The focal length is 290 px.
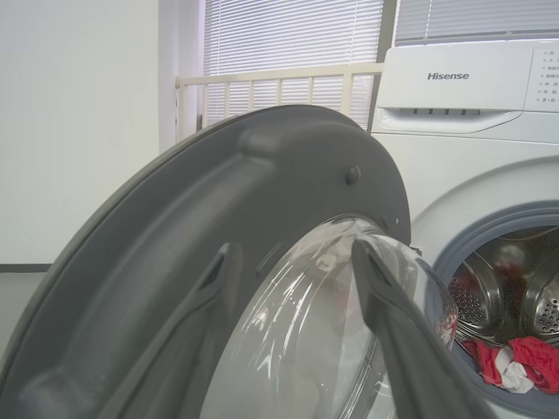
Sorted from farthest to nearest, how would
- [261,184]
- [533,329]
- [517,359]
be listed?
[533,329] → [517,359] → [261,184]

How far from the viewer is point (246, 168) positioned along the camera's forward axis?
15.1cm

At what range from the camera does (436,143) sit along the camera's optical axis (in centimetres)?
39.2

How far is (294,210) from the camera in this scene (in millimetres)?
170

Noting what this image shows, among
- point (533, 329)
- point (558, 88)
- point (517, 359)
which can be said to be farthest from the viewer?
point (533, 329)

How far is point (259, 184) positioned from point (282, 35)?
4.489ft

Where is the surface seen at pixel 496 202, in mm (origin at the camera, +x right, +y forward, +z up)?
(305, 374, 10)

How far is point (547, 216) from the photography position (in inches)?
13.51

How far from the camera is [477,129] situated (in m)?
0.365

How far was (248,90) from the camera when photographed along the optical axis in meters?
1.317

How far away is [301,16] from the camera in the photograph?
1.211m

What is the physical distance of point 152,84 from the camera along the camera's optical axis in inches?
50.10

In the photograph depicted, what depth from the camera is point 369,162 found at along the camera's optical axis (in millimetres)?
230

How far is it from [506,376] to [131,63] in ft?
5.134

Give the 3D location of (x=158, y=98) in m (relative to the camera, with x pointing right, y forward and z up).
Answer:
(-0.550, 1.300, 0.510)

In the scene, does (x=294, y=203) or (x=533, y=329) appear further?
(x=533, y=329)

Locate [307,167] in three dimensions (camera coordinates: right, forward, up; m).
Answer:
(0.017, 0.171, 0.025)

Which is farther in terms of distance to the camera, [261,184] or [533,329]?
[533,329]

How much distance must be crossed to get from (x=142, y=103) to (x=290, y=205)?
52.89 inches

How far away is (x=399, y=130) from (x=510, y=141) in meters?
0.143

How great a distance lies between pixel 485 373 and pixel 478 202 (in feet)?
0.916

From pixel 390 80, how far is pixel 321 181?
13.18 inches
